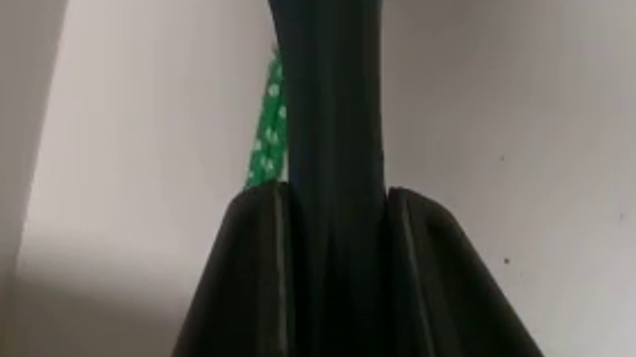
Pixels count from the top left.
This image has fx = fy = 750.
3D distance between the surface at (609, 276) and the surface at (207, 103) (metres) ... 0.183
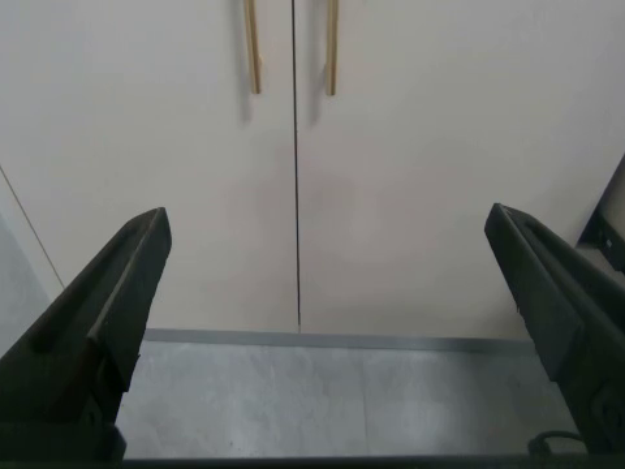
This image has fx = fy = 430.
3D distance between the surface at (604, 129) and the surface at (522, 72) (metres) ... 0.138
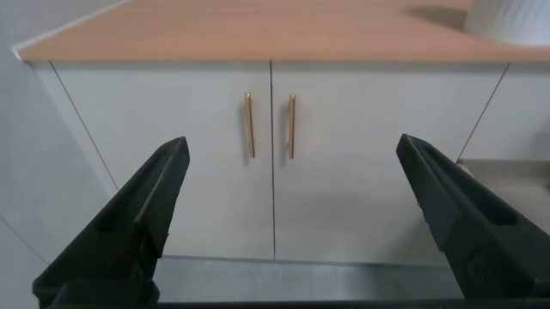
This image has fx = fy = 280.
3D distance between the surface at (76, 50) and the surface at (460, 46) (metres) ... 0.657
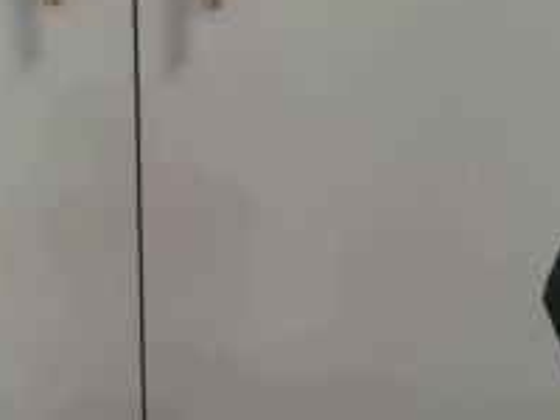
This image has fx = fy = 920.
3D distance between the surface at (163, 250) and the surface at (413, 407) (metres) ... 0.241
